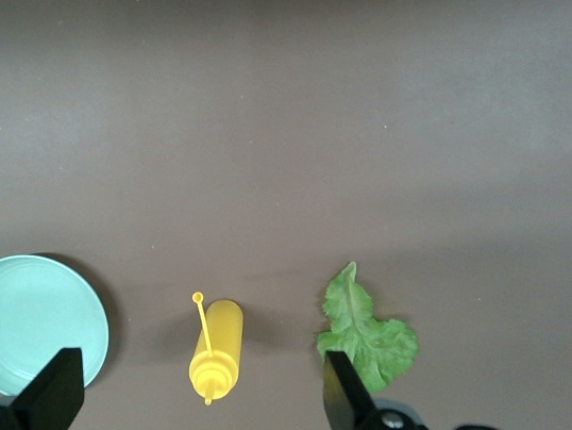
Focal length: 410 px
**What is the forward (approach-axis) distance from the jaw tips to the green lettuce leaf?**
around 33.1 cm

**In the direction the fingers point, how far is the yellow squeeze bottle ahead of the jaws?**
around 20.6 cm

**Is the green lettuce leaf leftward or rightward of the gripper?**
right

